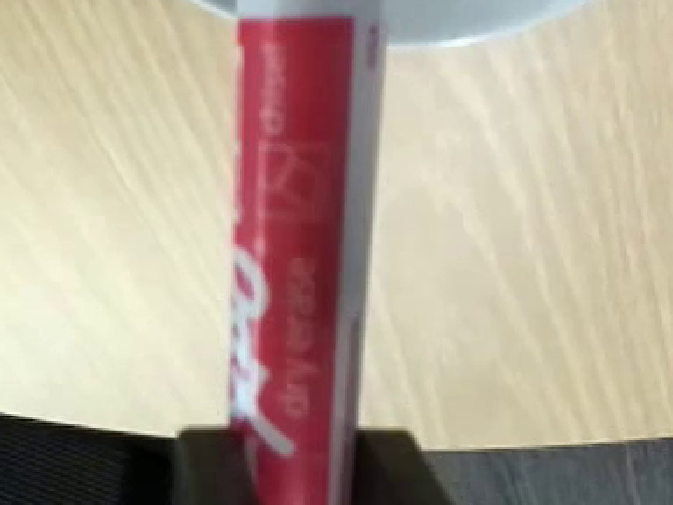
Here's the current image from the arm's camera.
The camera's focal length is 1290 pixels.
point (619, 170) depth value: 38 cm
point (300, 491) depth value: 16 cm
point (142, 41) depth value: 36 cm
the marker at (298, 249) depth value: 15 cm
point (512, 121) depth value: 37 cm
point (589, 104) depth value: 36 cm
